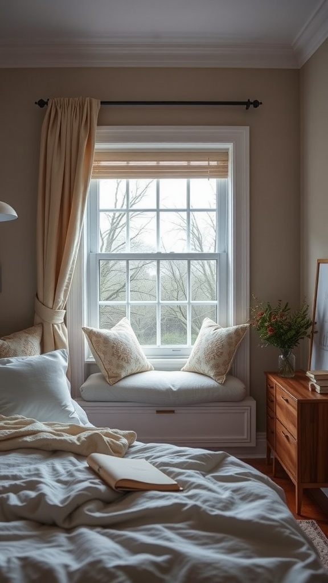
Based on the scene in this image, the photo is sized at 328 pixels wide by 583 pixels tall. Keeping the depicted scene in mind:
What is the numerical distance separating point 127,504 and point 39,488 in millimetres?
322

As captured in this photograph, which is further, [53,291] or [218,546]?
[53,291]

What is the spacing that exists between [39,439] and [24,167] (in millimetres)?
2315

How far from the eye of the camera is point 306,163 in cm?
354

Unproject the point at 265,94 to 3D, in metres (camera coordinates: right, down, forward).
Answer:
(0.78, -1.52, 3.65)

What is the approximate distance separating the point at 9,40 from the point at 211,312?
256 centimetres

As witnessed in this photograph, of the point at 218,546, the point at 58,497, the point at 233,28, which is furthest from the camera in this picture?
the point at 233,28

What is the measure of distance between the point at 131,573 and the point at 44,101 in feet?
10.7

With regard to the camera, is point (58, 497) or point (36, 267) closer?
point (58, 497)

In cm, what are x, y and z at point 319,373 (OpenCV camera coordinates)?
(93, 49, 282)

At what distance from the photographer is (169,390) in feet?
11.1

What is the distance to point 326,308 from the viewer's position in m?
3.13

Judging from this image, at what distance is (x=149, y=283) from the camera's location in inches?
153

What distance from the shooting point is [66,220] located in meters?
3.56

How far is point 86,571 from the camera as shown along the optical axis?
1.22 metres

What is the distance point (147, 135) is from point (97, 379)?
6.19 ft

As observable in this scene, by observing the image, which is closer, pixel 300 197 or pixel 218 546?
pixel 218 546

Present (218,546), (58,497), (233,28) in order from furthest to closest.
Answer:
(233,28), (58,497), (218,546)

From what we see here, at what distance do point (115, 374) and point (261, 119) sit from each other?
7.37 ft

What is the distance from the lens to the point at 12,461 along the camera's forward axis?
1936 millimetres

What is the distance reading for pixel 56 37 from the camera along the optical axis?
343 centimetres

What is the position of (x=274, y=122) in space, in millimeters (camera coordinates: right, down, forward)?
(859, -1310, 3664)

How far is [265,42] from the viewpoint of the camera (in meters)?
3.49
